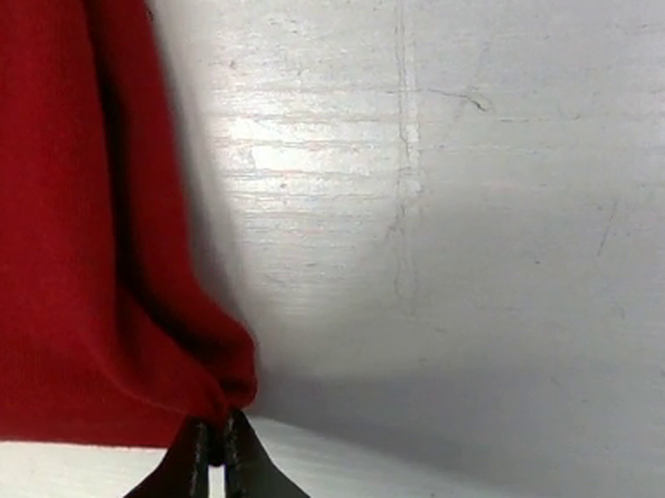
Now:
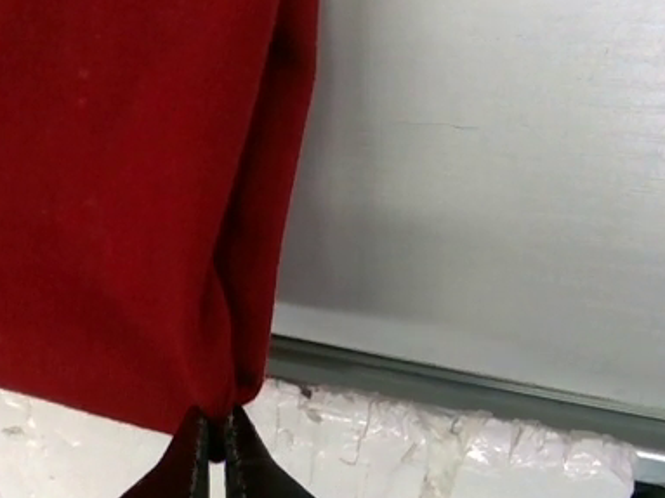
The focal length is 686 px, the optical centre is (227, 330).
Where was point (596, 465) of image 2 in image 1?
out of view
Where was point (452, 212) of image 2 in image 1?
out of view
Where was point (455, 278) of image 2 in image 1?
out of view
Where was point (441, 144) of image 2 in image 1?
out of view
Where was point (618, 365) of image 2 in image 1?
out of view
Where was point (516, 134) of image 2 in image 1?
out of view
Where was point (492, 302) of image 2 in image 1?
out of view
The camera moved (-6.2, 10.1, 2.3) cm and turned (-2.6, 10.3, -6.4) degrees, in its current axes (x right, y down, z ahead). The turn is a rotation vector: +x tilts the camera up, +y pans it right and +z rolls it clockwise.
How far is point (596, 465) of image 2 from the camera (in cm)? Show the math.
Same point in image 1: out of view, so can't triangulate
Depth by eye ≈ 17.5 cm
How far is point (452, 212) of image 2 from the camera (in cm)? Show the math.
Same point in image 1: out of view, so can't triangulate
Depth by eye ≈ 16.2 cm
